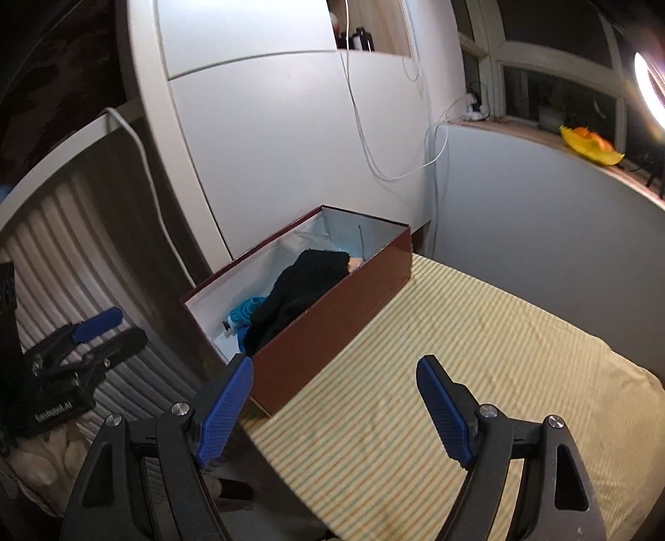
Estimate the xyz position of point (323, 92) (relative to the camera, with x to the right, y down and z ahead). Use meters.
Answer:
(-0.020, -0.334, 0.346)

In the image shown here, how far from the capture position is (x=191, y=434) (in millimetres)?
62

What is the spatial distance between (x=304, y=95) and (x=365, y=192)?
0.815ft

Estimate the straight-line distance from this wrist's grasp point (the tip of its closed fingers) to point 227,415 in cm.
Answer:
6.4

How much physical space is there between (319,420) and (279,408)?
2.02 inches

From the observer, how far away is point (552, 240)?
19.07 inches

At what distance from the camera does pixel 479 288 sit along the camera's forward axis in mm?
366

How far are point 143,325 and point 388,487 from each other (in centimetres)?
50.7

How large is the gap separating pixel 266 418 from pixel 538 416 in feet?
1.07

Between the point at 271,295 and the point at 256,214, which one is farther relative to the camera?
the point at 256,214

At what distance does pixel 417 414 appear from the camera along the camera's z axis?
0.817 ft

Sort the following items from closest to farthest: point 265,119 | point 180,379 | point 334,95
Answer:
point 265,119, point 334,95, point 180,379

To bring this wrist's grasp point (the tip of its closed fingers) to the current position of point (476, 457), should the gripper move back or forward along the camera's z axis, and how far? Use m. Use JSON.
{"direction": "back", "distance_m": 0.076}

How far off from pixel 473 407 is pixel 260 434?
0.865ft

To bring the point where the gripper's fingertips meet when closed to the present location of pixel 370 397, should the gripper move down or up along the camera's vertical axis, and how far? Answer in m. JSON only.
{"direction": "down", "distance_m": 0.090}

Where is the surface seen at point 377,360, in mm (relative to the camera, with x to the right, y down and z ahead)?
(53, 91, 313)

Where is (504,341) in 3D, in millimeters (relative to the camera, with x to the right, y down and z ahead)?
(229, 72, 288)

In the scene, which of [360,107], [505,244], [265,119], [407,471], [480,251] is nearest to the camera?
[407,471]

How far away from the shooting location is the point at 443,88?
536 mm

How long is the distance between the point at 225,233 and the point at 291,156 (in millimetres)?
162

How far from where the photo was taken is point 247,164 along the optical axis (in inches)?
12.94

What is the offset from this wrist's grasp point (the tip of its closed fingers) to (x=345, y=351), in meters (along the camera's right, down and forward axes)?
(0.013, 0.047, 0.203)

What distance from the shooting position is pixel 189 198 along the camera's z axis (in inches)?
11.34

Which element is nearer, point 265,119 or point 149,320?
point 265,119

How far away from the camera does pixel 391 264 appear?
1.127 feet

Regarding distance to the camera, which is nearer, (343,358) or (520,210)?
(343,358)

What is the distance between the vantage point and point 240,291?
390 mm
